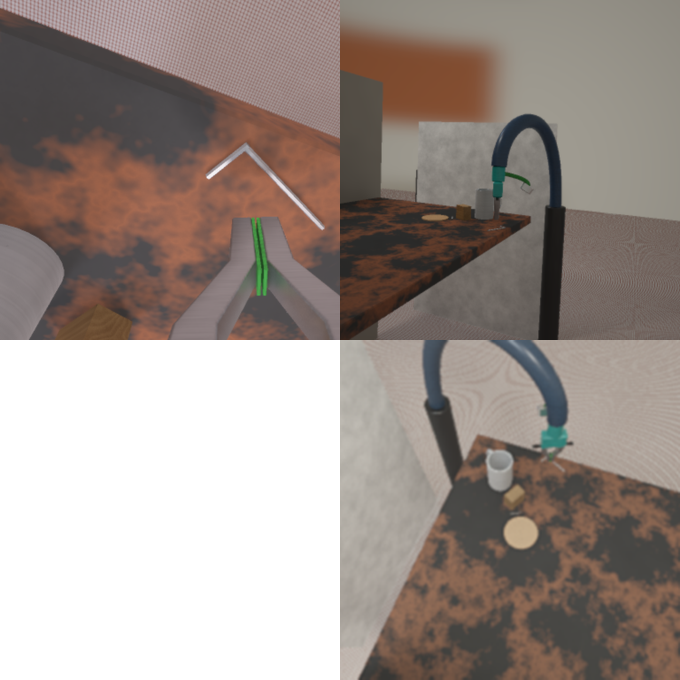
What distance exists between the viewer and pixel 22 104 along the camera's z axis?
138mm

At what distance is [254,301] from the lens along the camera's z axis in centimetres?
19.2

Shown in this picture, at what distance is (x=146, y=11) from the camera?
0.74m

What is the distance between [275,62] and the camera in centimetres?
73.7

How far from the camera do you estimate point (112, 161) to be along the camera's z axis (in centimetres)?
14.6

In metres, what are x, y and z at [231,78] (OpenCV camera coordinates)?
(0.190, -0.276, 0.784)

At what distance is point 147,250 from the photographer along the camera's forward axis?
0.582 feet

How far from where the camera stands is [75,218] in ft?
0.56

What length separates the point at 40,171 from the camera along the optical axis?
15.6cm

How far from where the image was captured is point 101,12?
0.76 meters
